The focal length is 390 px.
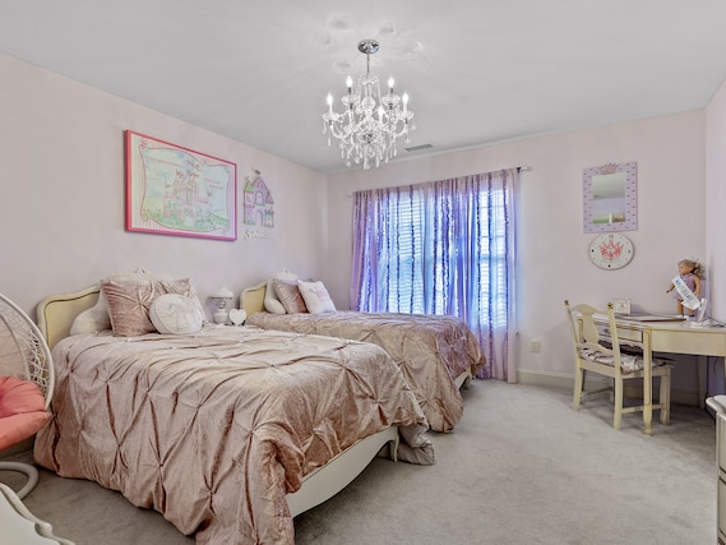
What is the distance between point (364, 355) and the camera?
6.93 ft

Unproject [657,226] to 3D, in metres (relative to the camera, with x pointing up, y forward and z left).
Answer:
(0.40, 3.42, -2.54)

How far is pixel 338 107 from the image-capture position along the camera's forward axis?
10.3 feet

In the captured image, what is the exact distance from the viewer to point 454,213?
425 cm

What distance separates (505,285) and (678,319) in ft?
4.58

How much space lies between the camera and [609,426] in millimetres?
2817

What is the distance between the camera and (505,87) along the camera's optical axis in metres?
2.85

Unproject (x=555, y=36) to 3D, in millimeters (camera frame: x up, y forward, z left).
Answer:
(1330, 2230, -1085)

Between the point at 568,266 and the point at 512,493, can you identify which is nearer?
the point at 512,493

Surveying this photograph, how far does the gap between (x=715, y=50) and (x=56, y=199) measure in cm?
425

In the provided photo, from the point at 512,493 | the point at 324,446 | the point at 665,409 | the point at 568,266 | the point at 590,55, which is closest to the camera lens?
the point at 324,446

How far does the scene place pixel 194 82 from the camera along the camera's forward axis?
2.74m

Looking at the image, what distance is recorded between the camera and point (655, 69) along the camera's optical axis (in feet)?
8.61

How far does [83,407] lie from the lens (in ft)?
6.84

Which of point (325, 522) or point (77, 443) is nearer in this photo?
point (325, 522)

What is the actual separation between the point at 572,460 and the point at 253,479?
6.28 feet

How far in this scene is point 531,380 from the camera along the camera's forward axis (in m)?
3.94

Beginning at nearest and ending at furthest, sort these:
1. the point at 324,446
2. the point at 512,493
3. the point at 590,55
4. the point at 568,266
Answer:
the point at 324,446 → the point at 512,493 → the point at 590,55 → the point at 568,266

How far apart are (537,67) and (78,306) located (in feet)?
11.3

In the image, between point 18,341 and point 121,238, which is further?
point 121,238

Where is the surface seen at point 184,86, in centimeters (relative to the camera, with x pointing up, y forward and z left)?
(132, 279, 127)

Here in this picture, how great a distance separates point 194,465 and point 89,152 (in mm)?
2397

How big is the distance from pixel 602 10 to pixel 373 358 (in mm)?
2144
